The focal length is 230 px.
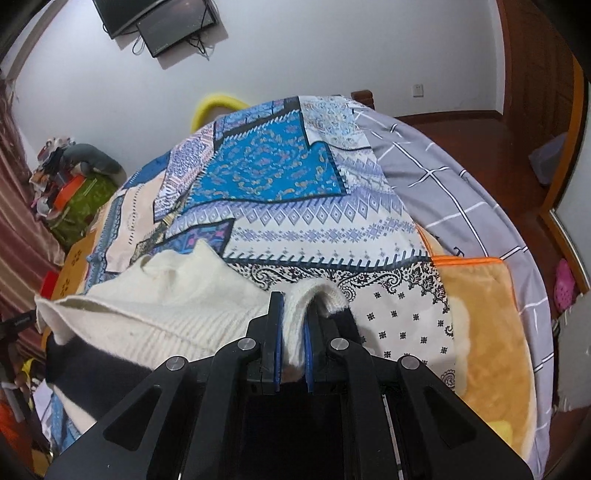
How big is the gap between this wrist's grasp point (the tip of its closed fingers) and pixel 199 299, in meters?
0.098

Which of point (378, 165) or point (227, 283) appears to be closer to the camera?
point (227, 283)

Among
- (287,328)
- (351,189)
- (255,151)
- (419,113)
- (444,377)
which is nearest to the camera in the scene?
(287,328)

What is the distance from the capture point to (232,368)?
0.064 metres

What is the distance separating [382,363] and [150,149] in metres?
1.685

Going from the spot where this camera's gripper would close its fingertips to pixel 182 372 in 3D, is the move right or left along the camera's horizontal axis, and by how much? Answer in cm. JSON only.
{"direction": "left", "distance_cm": 3.6}

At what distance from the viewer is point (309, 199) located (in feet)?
0.983

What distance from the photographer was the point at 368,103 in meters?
0.599

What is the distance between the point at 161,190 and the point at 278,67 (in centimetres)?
101.8

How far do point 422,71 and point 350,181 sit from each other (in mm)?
1450

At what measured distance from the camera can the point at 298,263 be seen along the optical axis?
22.3 centimetres

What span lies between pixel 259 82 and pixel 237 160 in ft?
3.159

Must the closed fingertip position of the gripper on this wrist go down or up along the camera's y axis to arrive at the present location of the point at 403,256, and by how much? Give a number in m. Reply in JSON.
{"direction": "up", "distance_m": 0.025}

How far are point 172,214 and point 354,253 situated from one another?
0.354 meters

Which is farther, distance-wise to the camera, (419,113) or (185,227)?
(419,113)

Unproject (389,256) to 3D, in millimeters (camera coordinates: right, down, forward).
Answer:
(108, 12, 227)

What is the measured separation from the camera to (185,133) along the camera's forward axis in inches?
48.07

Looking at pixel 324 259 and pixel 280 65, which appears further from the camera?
pixel 280 65

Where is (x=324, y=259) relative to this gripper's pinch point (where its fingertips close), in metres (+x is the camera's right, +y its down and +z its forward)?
(0.035, -0.023, 0.101)

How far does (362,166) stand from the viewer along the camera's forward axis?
1.072 ft

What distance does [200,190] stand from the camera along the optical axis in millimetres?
351

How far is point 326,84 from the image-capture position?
1076 millimetres

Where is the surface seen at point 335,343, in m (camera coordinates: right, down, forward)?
(0.017, 0.037, 0.078)

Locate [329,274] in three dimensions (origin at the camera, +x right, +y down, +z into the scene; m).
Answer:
(0.040, 0.029, 0.217)

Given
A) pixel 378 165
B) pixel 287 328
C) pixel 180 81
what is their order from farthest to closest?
pixel 180 81
pixel 378 165
pixel 287 328

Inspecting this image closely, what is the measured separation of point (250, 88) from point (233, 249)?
4.048 feet

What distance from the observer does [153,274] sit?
21.6cm
